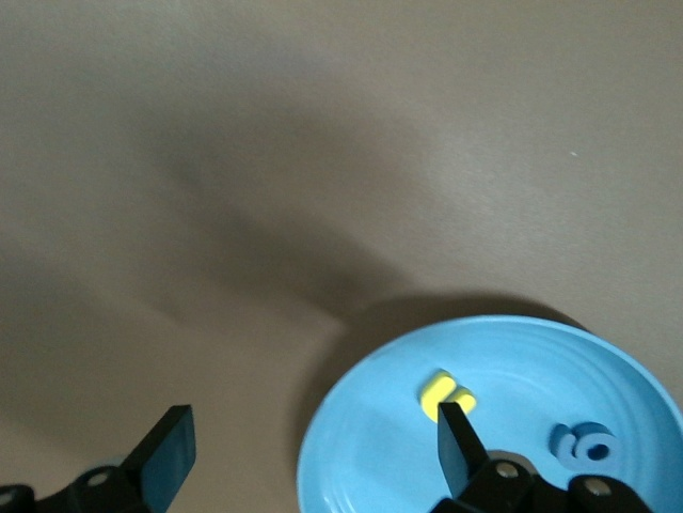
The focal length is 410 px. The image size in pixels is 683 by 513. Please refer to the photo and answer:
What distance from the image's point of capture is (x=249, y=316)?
8.82 inches

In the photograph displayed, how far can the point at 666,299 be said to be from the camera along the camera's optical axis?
20.5 centimetres

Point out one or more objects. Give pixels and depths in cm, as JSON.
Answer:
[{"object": "blue plate", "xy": [534, 353], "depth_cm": 20.6}]

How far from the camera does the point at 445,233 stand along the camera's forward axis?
0.21m

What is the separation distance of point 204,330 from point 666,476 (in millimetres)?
252

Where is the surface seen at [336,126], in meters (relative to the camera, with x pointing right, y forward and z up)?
(-0.003, 0.199, 0.063)

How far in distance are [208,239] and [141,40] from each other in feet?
0.33

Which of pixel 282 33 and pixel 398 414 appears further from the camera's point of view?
pixel 398 414

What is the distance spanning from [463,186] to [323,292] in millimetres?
88

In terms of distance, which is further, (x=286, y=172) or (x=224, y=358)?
(x=224, y=358)

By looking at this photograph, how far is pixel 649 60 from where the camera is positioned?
0.18 metres

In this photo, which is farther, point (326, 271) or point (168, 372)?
point (168, 372)

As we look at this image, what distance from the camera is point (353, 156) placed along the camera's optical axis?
20.2 centimetres

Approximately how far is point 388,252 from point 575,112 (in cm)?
10.8

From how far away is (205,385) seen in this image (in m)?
0.23

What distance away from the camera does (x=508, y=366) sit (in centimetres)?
21.2

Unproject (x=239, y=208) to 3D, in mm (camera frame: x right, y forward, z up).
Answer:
(-53, 211, 25)

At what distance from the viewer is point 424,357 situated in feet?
0.70
